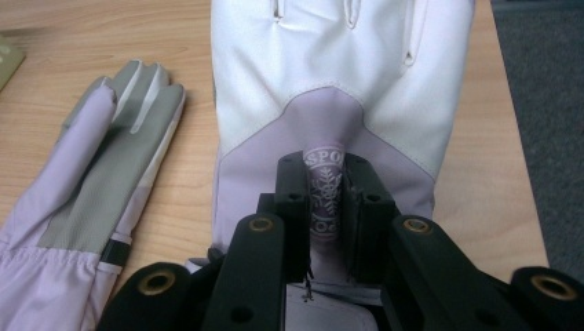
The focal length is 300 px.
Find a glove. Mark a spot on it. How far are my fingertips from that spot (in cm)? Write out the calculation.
Where the fingertips would meet: at (315, 182), depth ≈ 11.2 cm
Glove: at (65, 240), depth ≈ 20.7 cm
Forward = object depth - fingertip depth = 20.7 - 11.2 = 9.5 cm
Right of the fingertips ≈ -16.6 cm
Down from the fingertips ≈ 4.6 cm
Straight-line distance = √(forward² + right² + down²) = √(9.5² + (-16.6)² + 4.6²) = 19.7 cm
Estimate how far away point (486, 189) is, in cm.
19.3
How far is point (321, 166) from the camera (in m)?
0.093
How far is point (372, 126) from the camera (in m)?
0.105
